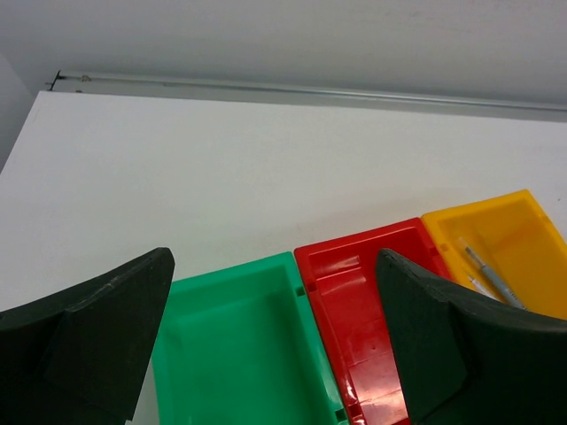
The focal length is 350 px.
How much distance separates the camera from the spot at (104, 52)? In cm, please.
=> About 48.0 centimeters.
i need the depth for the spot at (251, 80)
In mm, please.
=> About 513 millimeters.
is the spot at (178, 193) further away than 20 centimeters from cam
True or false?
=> True.
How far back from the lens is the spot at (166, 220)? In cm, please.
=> About 37.2 centimeters.
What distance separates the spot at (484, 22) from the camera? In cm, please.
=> About 43.2 centimeters.
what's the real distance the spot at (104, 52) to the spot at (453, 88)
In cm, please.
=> About 50.9 centimeters.
